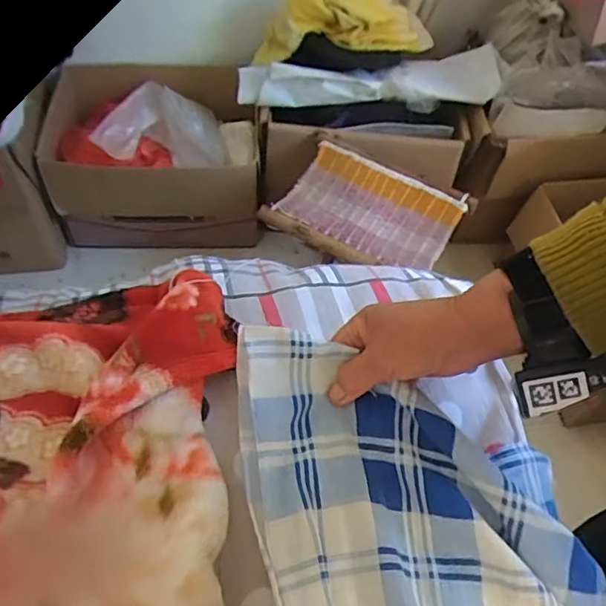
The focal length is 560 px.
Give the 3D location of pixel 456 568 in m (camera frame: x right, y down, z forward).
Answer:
(0.102, 0.176, 0.369)

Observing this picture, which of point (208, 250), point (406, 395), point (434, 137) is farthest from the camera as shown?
point (208, 250)

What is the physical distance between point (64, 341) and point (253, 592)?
0.720 feet

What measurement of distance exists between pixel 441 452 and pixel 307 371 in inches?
4.40

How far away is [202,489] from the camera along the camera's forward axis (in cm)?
33.7

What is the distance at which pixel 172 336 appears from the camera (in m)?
0.393

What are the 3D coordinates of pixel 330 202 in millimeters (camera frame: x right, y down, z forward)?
(49, -175, 967)

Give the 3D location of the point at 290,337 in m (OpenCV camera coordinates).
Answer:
(-0.009, 0.026, 0.411)

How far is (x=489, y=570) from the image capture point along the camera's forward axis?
0.363 metres

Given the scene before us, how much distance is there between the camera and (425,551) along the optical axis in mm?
373

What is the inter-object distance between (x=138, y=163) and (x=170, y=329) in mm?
849

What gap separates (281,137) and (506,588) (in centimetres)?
86.0

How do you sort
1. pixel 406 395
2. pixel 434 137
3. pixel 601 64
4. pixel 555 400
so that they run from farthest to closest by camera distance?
pixel 434 137 > pixel 601 64 > pixel 406 395 > pixel 555 400

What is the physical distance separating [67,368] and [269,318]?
6.90 inches

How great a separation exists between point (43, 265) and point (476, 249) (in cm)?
100.4

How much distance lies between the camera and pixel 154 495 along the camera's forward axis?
342mm

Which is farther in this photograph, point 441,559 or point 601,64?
point 601,64

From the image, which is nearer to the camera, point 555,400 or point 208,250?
point 555,400

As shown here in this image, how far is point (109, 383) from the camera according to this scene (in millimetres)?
368

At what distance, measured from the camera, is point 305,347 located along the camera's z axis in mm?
409

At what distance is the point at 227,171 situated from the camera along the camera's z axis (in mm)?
1092

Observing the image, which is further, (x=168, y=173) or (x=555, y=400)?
(x=168, y=173)

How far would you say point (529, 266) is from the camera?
1.138 feet
